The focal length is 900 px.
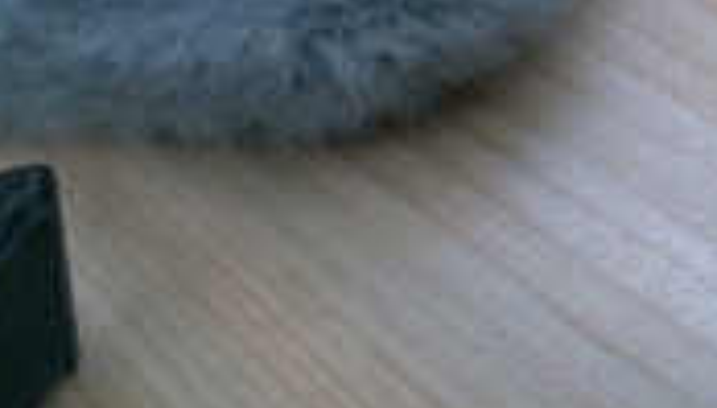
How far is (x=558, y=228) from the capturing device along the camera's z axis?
101 mm

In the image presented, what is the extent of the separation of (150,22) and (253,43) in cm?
1.0

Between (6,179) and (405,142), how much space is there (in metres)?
0.04

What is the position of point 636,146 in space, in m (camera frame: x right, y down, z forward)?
(0.033, -0.007, 0.104)

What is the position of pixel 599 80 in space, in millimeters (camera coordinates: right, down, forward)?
(30, -15, 108)

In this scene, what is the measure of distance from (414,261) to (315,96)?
0.02 meters

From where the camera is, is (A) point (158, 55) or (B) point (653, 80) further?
(B) point (653, 80)

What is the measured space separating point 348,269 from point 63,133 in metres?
0.04

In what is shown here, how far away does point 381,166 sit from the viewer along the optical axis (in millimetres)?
105

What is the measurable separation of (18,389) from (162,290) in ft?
0.08

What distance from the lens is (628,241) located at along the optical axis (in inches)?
3.93

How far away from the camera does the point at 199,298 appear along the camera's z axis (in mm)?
101

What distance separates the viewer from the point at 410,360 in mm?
97

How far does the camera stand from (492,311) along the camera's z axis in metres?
0.10

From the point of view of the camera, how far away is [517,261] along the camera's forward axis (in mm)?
100

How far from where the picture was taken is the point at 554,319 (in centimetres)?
9.7

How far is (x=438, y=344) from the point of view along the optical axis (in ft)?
0.32

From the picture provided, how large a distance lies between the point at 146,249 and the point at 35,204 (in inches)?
1.00

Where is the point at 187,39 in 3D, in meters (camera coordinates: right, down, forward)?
(-0.016, -0.015, 0.084)
